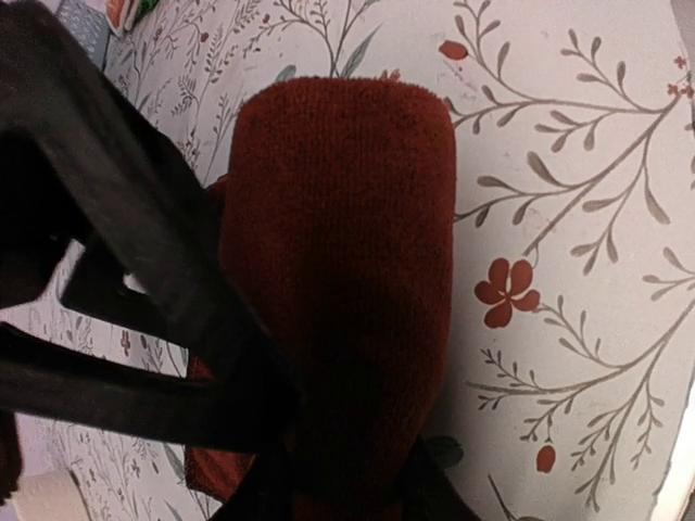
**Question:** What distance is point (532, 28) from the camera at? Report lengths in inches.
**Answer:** 3.6 inches

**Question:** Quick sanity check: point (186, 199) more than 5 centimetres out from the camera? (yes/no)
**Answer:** Yes

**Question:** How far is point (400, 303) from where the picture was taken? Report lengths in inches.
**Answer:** 2.6 inches

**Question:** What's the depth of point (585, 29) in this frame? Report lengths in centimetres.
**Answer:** 8.2 centimetres

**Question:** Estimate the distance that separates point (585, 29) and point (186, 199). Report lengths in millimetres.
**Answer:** 135 millimetres

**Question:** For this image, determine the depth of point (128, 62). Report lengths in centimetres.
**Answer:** 27.3 centimetres

